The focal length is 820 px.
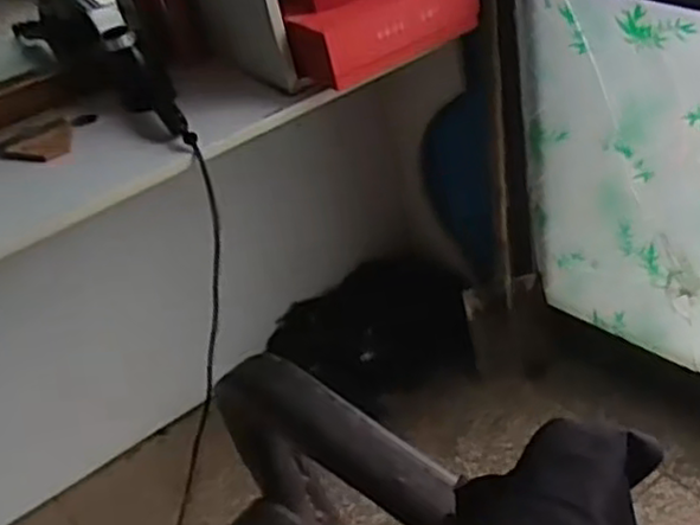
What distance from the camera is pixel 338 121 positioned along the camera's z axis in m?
1.835

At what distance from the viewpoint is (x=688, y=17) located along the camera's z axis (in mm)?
1249

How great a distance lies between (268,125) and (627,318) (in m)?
0.826

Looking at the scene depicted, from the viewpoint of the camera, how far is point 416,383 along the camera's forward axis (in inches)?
69.87

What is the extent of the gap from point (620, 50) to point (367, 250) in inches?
34.22

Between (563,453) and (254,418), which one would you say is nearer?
(563,453)

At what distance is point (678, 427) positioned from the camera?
157.9cm

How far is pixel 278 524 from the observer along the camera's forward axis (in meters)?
0.999

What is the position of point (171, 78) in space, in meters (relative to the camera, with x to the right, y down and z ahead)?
(-0.305, -0.321, 1.566)

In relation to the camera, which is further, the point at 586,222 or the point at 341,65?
the point at 586,222

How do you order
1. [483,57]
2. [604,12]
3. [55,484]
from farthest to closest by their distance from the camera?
[55,484] > [483,57] > [604,12]

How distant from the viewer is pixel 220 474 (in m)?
1.671

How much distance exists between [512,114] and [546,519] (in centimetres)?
115.4

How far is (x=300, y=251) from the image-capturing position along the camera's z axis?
6.199 feet

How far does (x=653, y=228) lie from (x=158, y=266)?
0.952 m

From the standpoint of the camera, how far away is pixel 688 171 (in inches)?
54.26

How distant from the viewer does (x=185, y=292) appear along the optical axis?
1.719m

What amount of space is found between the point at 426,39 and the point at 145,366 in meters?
0.865

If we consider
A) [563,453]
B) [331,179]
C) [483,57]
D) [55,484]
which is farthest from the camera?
[331,179]

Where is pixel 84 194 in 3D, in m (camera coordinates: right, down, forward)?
(-0.433, -0.109, 1.495)

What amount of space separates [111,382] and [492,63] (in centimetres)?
97.0

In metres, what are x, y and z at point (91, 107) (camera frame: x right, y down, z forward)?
(-0.413, -0.252, 1.479)

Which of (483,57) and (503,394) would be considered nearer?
(483,57)
